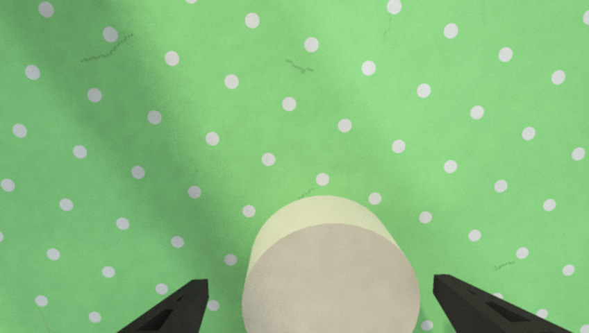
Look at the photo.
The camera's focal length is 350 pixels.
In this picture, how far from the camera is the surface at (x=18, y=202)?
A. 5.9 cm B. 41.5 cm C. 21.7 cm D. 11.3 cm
D
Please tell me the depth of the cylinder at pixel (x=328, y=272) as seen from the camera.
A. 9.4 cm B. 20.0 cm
A
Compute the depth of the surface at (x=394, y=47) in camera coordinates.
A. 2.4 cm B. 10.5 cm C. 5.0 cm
B
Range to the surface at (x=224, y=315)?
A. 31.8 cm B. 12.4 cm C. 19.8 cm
B
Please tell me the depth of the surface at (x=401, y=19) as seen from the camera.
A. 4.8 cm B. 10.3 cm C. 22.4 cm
B
